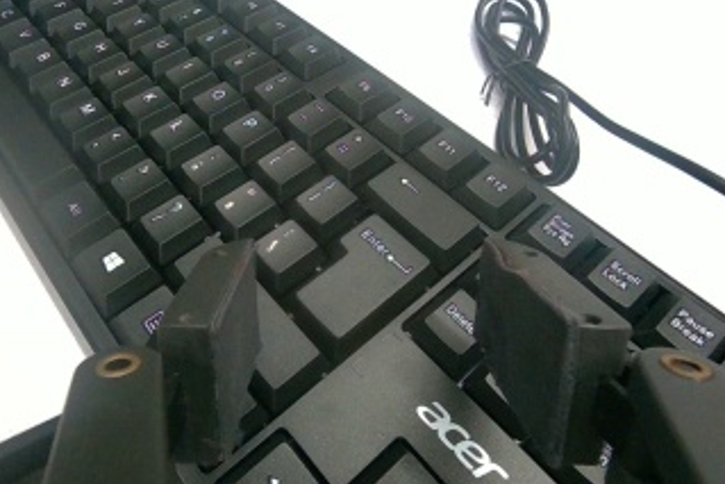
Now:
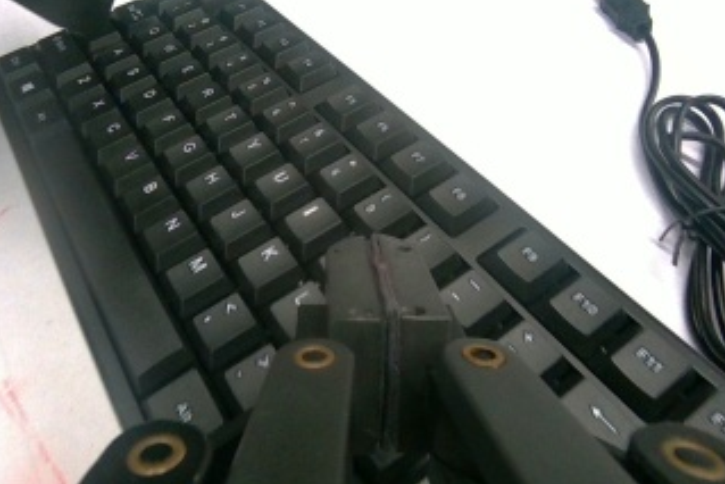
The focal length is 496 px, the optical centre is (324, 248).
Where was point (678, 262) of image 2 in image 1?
[489, 102]
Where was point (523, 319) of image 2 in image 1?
[353, 127]
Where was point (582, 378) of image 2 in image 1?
[397, 162]
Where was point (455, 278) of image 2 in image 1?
[304, 104]
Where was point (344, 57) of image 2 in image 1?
out of view
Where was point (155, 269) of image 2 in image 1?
[49, 118]
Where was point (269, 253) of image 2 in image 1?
[150, 97]
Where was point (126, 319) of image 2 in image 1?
[23, 153]
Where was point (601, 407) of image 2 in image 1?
[407, 178]
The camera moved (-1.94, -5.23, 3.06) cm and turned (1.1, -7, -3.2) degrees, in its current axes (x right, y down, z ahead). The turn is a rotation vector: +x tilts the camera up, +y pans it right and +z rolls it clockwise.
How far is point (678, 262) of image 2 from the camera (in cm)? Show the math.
Same point in image 1: (489, 102)
Lens distortion: small
With the camera's turn undone = (489, 102) rotated by (-1.1, 7, 3.2) degrees = (567, 117)
Parallax in y = 117 - 262 = -145 px
Pixels from centre = 117 - 248 = -131 px
Depth = (focal length × move down - pixels from centre × move ahead) / parallax = (496 × (-5.23) - (-131) × 3.06) / (-145) = (-2594.08 - (-400.86)) / (-145) = -2193.22 / (-145) = 15.1 cm
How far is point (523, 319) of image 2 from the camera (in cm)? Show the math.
Same point in image 1: (353, 127)
Lens distortion: small
With the camera's turn undone = (353, 127) rotated by (-1.1, 7, 3.2) degrees = (421, 139)
Parallax in y = 139 - 319 = -180 px
Pixels from centre = 139 - 248 = -109 px
Depth = (focal length × move down - pixels from centre × move ahead) / parallax = (496 × (-5.23) - (-109) × 3.06) / (-180) = (-2594.08 - (-333.54)) / (-180) = -2260.54 / (-180) = 12.6 cm
